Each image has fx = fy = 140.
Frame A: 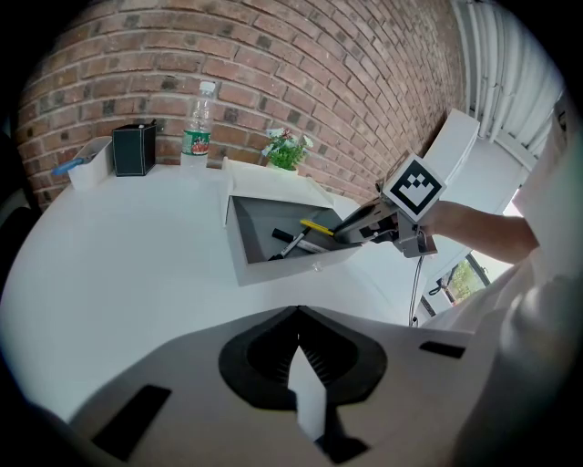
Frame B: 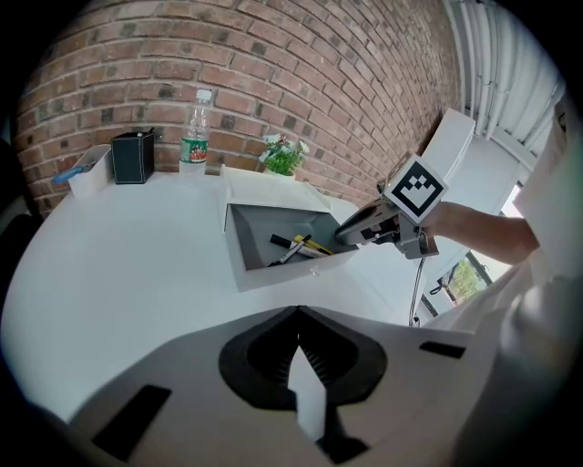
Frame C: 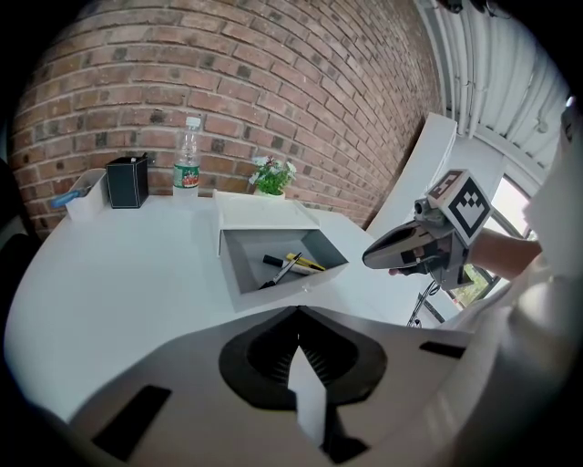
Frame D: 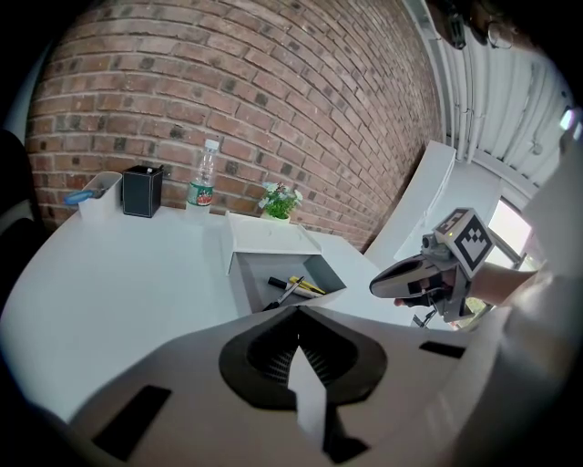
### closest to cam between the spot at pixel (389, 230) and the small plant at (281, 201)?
The small plant at (281, 201).

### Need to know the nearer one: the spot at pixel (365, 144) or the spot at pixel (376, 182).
The spot at pixel (365, 144).

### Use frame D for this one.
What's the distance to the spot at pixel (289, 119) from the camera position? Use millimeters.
390 mm.

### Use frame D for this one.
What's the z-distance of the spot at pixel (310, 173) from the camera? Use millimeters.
564 mm.

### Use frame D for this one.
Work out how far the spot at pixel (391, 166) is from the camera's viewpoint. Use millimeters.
820 mm.

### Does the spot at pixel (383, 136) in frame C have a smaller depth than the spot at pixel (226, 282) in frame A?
Nope.

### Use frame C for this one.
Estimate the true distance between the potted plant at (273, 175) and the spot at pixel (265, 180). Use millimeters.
29 mm.

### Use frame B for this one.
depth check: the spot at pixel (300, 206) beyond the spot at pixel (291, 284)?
Yep.

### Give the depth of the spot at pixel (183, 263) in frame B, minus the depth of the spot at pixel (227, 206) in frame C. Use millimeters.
-94 mm.

